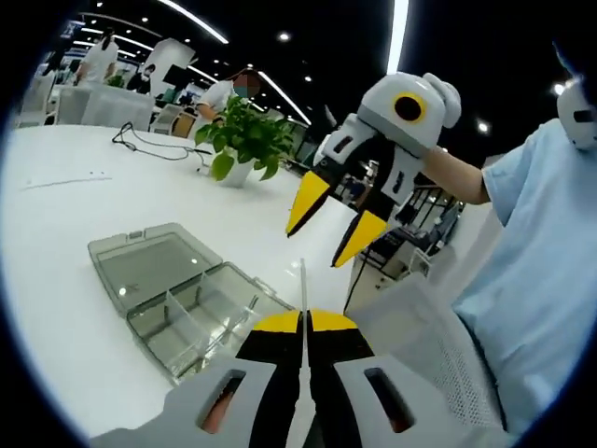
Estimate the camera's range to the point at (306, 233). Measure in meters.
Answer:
0.629 meters.
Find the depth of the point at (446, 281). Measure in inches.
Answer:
62.8 inches.
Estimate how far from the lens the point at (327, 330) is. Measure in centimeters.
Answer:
8.1 centimeters.
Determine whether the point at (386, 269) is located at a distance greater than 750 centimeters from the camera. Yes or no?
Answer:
No.
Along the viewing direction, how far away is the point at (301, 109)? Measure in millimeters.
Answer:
5270 millimeters.
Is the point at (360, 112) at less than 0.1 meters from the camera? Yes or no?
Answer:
No.
